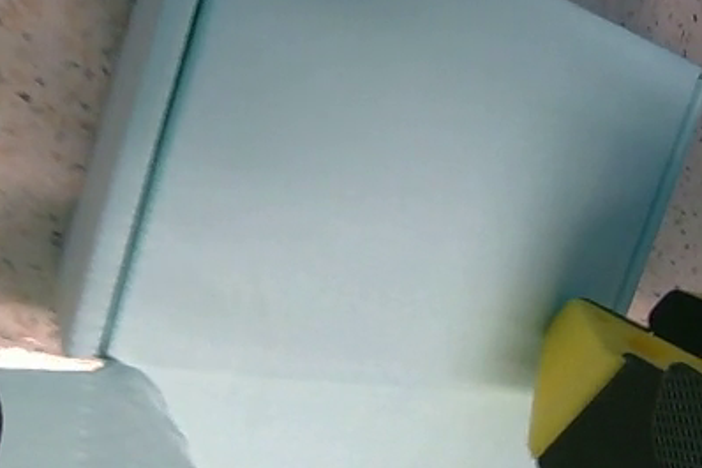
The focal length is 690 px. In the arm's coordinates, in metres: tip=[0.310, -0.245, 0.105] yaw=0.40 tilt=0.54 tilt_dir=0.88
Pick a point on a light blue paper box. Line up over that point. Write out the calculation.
Light blue paper box: pixel (376, 150)
Going straight down, the gripper lands at: (197, 254)
Error right in the picture ≈ 0.041 m
Error up in the picture ≈ 0.018 m
Picture right, in the arm's axes = (cos(yaw), sin(yaw)) = (cos(0.40), sin(0.40)) = (0.921, 0.389)
Picture up, in the arm's axes = (-sin(yaw), cos(yaw)) = (-0.389, 0.921)
Move = error right × picture right + error up × picture up = 0.041 × (0.921, 0.389) + 0.018 × (-0.389, 0.921) = (0.031, 0.033) m
Goal = tip + move = (0.310, -0.245) + (0.031, 0.033) = (0.341, -0.212) m
Length of the move = √(0.031² + 0.033²) = 0.045 m
Lined up to begin with (within 0.02 m)? 0.045 ≥ 0.02, so no
